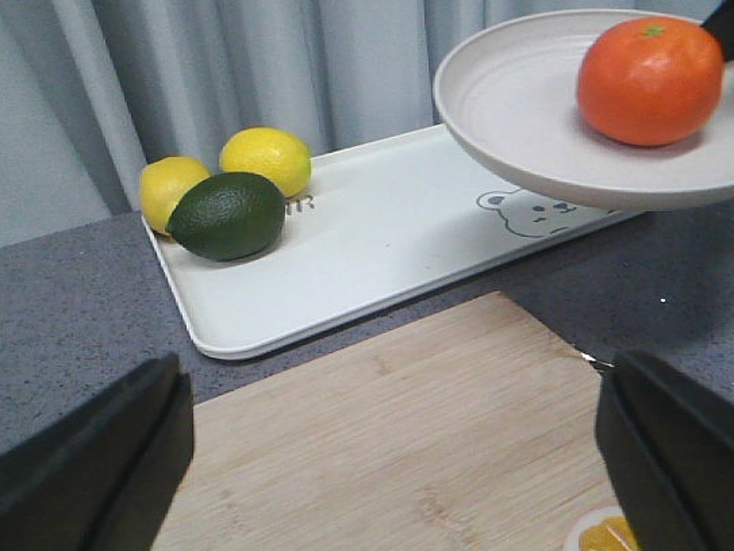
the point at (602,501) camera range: 28 cm
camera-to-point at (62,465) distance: 7 cm
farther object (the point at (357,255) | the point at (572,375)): the point at (357,255)
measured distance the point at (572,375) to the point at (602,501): 8 cm
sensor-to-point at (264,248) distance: 52 cm
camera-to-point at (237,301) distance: 46 cm
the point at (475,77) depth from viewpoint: 41 cm
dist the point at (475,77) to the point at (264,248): 21 cm
